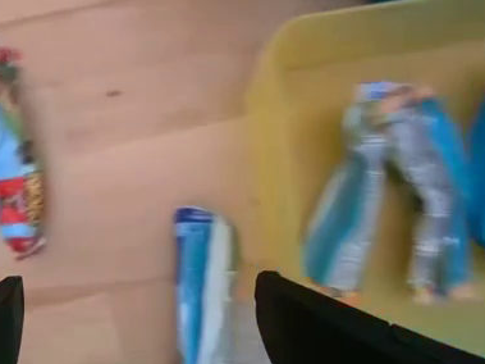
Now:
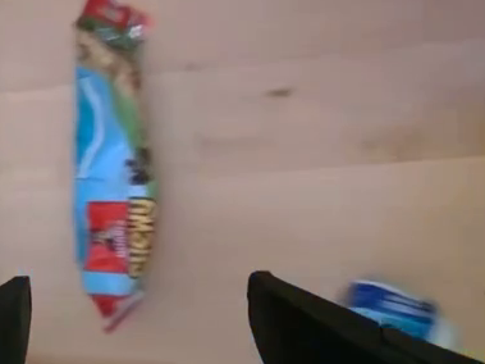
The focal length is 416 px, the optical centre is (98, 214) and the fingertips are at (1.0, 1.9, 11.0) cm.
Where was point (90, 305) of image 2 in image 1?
[7, 248]
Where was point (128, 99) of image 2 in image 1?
[10, 110]
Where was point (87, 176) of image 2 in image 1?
out of view
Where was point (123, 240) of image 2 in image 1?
[22, 201]
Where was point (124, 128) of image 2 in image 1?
[12, 130]
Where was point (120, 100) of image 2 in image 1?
[6, 112]
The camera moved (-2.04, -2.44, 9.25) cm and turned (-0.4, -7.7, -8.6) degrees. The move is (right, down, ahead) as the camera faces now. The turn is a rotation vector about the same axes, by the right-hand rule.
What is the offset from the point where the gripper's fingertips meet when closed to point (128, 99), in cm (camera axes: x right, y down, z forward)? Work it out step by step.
Match in image 1: (10, 110)
Lens distortion: small
Corrected for the turn = (10, 110) rotated by (0.4, 7.7, 8.6) degrees = (83, 101)
Shift in x = 83 - 128 = -45 px
Pixels from centre = 83 - 98 = -15 px
Depth = (focal length * move right - pixels from centre * move ahead) / shift = (416 * (-2.04) - (-15) * 9.25) / (-45) = (-848.64 - (-138.75)) / (-45) = -709.89 / (-45) = 15.8 cm
Right of the camera = (x - centre x) * depth / focal length = (128 - 98) * 15.8 / 416 = 1.1 cm
Down from the camera = (y - centre y) * depth / focal length = (99 - 214) * 15.8 / 416 = -4.4 cm
From the fingertips = (right, down, depth) - fingertips = (1.1, -4.4, 15.8) - (1.0, 1.9, 11.0) = (0.1, -6.3, 4.8) cm
Between the fingers? no
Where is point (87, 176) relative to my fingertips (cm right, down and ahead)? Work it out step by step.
Match in image 1: out of view, so can't triangulate
Depth by eye: about 16.6 cm
Right of the camera = (x - centre x) * depth / focal length = (87 - 98) * 16.6 / 416 = -0.4 cm
Down from the camera = (y - centre y) * depth / focal length = (176 - 214) * 16.6 / 416 = -1.5 cm
From the fingertips = (right, down, depth) - fingertips = (-0.4, -1.5, 16.6) - (1.0, 1.9, 11.0) = (-1.4, -3.4, 5.6) cm
Between the fingers? no
